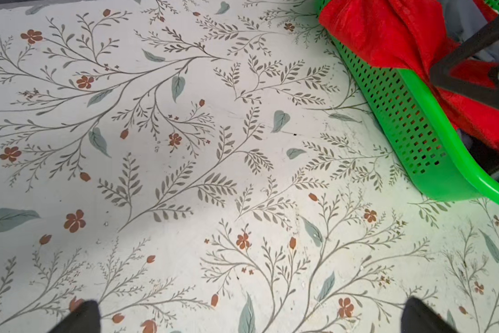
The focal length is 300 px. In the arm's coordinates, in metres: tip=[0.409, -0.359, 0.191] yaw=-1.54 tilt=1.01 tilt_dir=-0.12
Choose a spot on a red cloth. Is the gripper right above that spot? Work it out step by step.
Red cloth: at (382, 17)
Spot straight below the gripper: (197, 327)
Gap right in the image ≈ 0.145 m
Gap up in the image ≈ 0.235 m
Image right, in the arm's axes = (cos(yaw), sin(yaw)) = (cos(-1.54), sin(-1.54)) = (0.031, -1.000)
Image up, in the arm's axes = (-sin(yaw), cos(yaw)) = (1.000, 0.031)
Move = gap right × image right + gap up × image up = 0.145 × (0.031, -1.000) + 0.235 × (1.000, 0.031) = (0.239, -0.138) m
Goal = tip + move = (0.409, -0.359) + (0.239, -0.138) = (0.648, -0.497) m
Length of the move = √(0.239² + (-0.138)²) = 0.276 m
Lined up (within 0.02 m)? 0.276 ≥ 0.02, so no
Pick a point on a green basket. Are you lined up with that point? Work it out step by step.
Green basket: at (445, 173)
Spot straight below the gripper: (197, 327)
Gap right in the image ≈ 0.231 m
Gap up in the image ≈ 0.121 m
Image right, in the arm's axes = (cos(yaw), sin(yaw)) = (cos(-1.54), sin(-1.54)) = (0.031, -1.000)
Image up, in the arm's axes = (-sin(yaw), cos(yaw)) = (1.000, 0.031)
Move = gap right × image right + gap up × image up = 0.231 × (0.031, -1.000) + 0.121 × (1.000, 0.031) = (0.128, -0.227) m
Goal = tip + move = (0.409, -0.359) + (0.128, -0.227) = (0.537, -0.586) m
Length of the move = √(0.128² + (-0.227)²) = 0.261 m
Lined up (within 0.02 m)? 0.261 ≥ 0.02, so no
